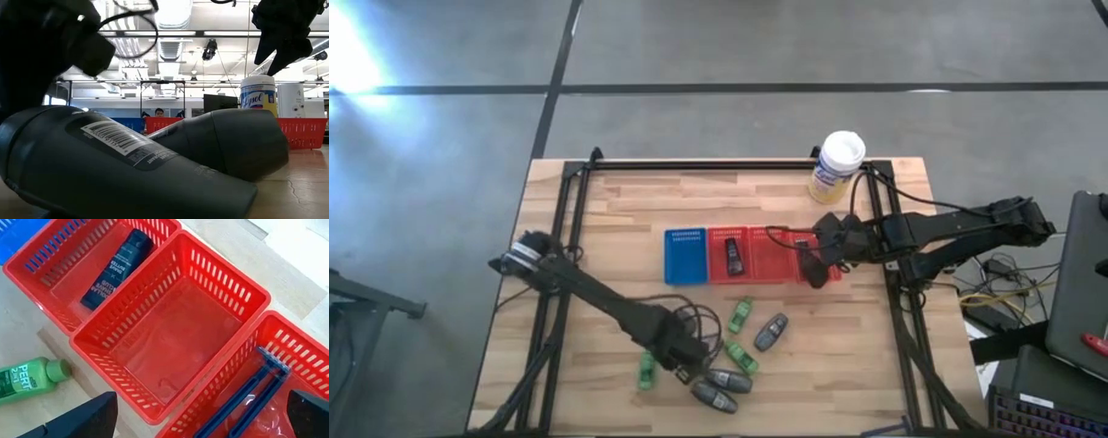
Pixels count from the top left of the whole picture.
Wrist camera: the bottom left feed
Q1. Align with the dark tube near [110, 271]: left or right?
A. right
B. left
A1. B

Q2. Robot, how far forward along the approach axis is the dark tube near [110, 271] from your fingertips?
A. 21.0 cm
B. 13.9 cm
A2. A

